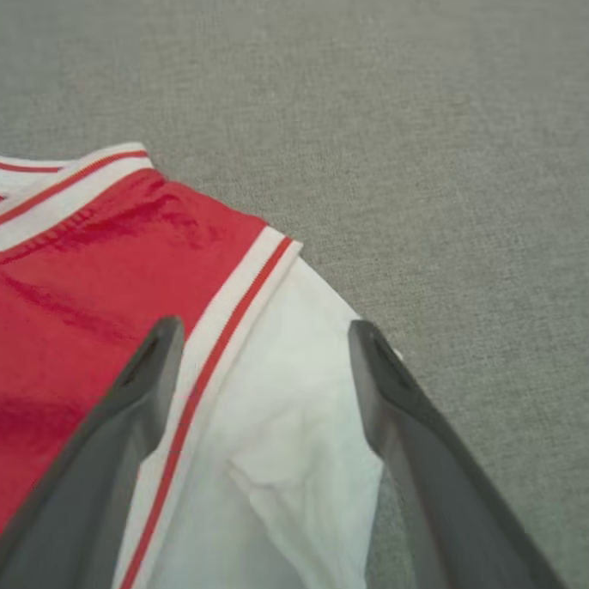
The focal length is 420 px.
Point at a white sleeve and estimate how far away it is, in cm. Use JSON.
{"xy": [270, 525], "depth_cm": 12.5}
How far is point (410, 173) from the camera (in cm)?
17.8
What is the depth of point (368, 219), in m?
0.170
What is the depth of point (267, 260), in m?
0.154
